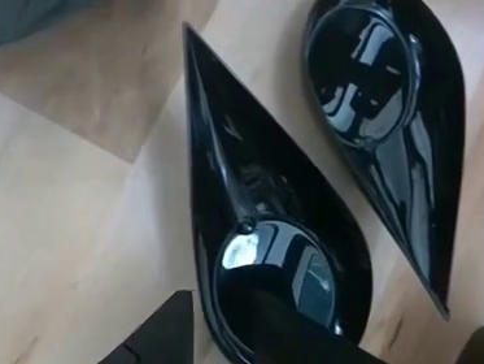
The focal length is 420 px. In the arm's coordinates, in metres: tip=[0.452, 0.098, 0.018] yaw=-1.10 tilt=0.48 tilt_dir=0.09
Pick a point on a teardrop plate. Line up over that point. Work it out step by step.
Teardrop plate: pixel (279, 265)
Where the gripper would land: (223, 305)
Offset right in the picture ≈ 0.015 m
Offset up in the picture ≈ 0.010 m
Picture right, in the arm's axes = (cos(yaw), sin(yaw)) = (cos(-1.10), sin(-1.10)) = (0.454, -0.891)
Picture up, in the arm's axes = (-sin(yaw), cos(yaw)) = (0.891, 0.454)
Move = offset right * picture right + offset up * picture up = 0.015 * (0.454, -0.891) + 0.010 * (0.891, 0.454) = (0.016, -0.009) m
Goal = tip + move = (0.452, 0.098) + (0.016, -0.009) = (0.468, 0.089) m
Distance to move = sqrt(0.016^2 + (-0.009)^2) = 0.018 m
Lined up to begin with (within 0.02 m)? 0.018 < 0.02, so yes
